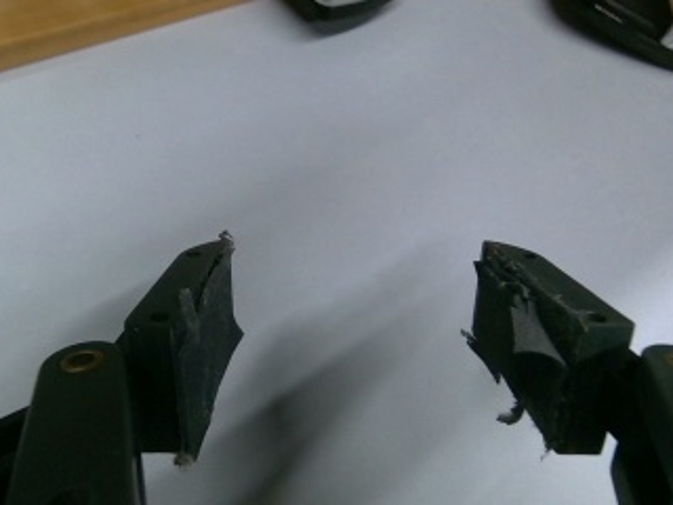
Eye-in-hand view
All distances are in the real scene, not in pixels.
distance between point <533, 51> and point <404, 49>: 6.3 centimeters.
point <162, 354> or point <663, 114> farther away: Point <663, 114>.
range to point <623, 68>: 21.8 centimeters.
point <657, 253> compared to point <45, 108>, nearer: Point <45, 108>.
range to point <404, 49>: 19.1 centimeters.
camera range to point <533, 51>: 20.9 centimeters.
